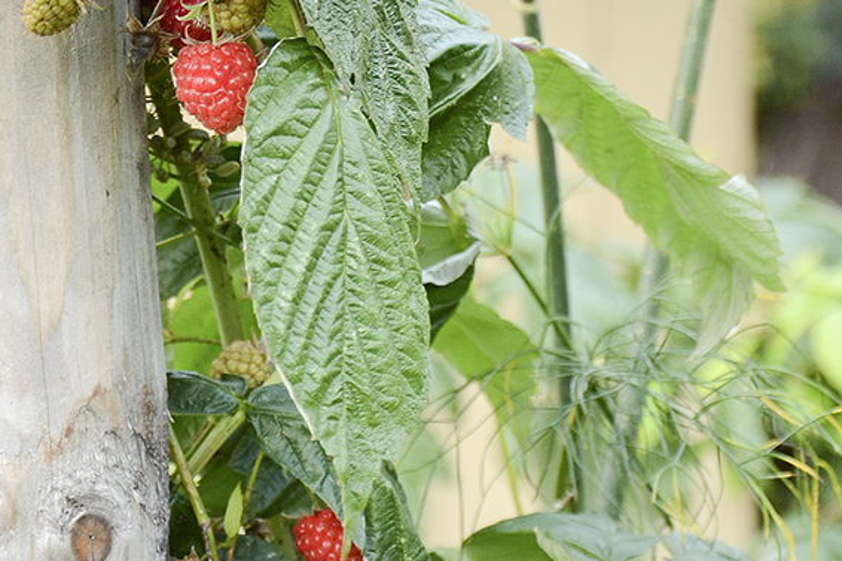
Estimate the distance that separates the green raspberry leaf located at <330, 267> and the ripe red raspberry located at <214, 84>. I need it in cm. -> 5.2 cm
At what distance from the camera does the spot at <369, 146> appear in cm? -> 36.0 cm
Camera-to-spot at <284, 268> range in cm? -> 35.3 cm
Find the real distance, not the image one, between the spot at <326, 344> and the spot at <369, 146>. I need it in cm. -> 4.4 cm
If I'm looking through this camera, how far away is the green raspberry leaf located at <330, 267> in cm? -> 35.3 cm
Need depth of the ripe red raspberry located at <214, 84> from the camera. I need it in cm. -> 37.3 cm
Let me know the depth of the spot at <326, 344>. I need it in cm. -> 34.8 cm
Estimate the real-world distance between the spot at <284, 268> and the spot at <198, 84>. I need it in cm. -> 5.0 cm
